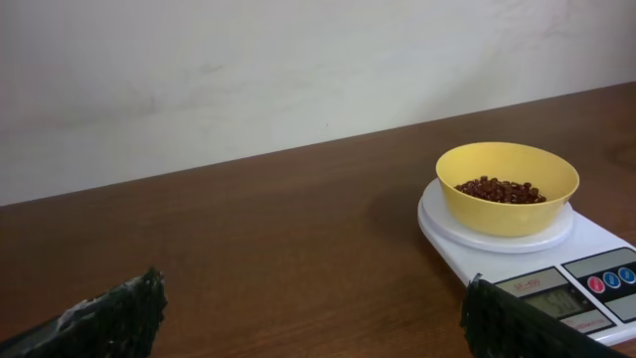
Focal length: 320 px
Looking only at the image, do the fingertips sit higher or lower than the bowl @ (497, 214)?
lower
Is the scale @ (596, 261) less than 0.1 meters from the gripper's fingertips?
no
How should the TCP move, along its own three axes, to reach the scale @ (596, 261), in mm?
right by 242 millimeters, down by 113 millimeters and forward by 148 millimeters
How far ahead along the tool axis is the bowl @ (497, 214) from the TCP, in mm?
approx. 161 millimeters
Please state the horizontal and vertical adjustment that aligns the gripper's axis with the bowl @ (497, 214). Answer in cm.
right by 15.2 centimeters and down by 7.4 centimeters
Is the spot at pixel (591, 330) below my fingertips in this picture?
yes
